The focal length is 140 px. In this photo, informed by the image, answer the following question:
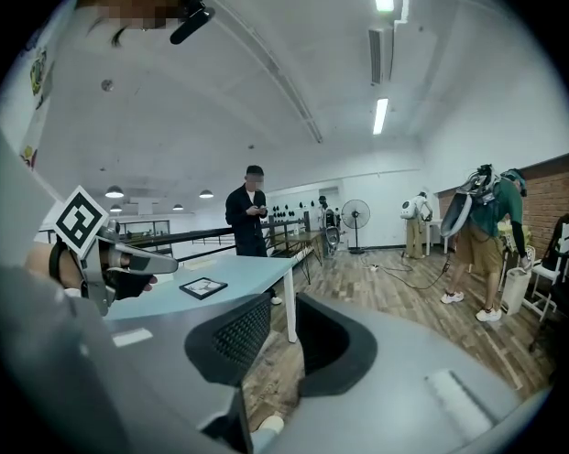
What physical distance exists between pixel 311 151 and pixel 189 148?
3598mm

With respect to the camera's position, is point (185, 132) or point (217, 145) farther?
point (217, 145)

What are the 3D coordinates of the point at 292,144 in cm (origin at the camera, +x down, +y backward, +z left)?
(-260.4, -394.2, -25.9)

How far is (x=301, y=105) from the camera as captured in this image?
2197mm

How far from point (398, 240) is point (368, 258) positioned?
1259 millimetres

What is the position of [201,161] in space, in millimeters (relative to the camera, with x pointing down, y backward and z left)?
(-2140, -3856, 2722)

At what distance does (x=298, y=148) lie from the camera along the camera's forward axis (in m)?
4.107

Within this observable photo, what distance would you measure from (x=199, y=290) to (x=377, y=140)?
480.7 centimetres

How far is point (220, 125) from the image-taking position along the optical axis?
263.3 cm

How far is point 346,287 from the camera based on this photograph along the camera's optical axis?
178.7cm

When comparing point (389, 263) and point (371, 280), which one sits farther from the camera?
point (389, 263)

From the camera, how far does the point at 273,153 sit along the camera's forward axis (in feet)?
14.553

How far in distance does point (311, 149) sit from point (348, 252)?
10.674 ft

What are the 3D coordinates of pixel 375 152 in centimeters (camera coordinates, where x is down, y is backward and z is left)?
(-209.0, -317.5, -253.9)

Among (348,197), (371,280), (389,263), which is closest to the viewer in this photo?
(371,280)

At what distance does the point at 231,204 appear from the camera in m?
1.481

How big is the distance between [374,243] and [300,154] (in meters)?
3.467

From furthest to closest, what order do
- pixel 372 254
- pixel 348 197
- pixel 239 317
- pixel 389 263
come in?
1. pixel 348 197
2. pixel 372 254
3. pixel 389 263
4. pixel 239 317

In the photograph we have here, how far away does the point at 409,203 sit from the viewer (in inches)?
86.26

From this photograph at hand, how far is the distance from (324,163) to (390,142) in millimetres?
2039

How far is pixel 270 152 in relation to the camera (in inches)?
170.86

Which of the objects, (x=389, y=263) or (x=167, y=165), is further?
(x=167, y=165)

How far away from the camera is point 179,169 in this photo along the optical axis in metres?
3.828
